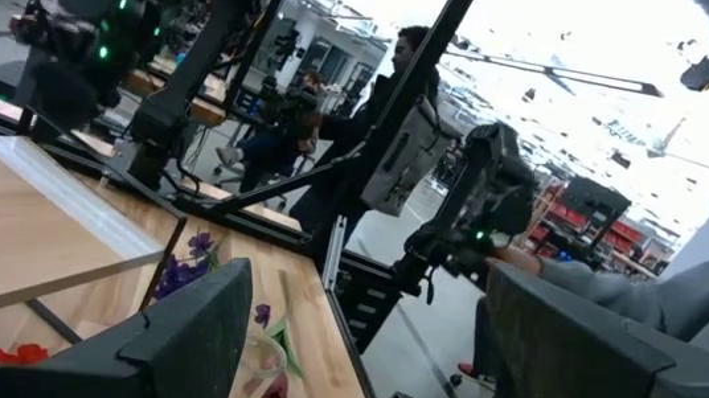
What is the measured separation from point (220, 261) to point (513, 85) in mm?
4000

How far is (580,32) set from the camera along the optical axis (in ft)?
12.231

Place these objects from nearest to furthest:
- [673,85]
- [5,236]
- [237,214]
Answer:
[5,236], [237,214], [673,85]

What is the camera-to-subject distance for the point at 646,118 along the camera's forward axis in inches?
140.13

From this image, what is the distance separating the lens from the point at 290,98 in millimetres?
2186

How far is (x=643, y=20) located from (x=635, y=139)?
0.924 m

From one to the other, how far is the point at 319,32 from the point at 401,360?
128.21 inches

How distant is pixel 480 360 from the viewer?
2.303 meters

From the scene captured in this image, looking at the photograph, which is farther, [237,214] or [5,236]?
[237,214]

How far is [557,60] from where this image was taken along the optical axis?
12.992ft

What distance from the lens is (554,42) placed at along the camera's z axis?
3877 mm

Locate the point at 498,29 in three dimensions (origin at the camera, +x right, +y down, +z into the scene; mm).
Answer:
(1343, -1591, 4107)

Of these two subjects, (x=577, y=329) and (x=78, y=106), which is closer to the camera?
(x=577, y=329)

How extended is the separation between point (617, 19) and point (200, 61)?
3.657m

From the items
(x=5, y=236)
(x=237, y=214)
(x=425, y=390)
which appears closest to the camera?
(x=5, y=236)

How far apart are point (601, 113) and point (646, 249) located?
3.917ft

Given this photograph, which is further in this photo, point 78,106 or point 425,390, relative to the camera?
point 425,390

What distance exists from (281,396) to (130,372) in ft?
1.525

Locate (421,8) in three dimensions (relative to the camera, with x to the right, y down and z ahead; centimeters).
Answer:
(63.5, -183.1, 417.8)

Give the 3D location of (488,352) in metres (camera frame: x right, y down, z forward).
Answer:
(0.701, 0.806, 2.255)

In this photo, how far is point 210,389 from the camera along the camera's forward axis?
79 mm

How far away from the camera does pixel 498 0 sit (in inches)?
156.53

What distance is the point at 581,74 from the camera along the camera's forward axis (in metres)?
3.805
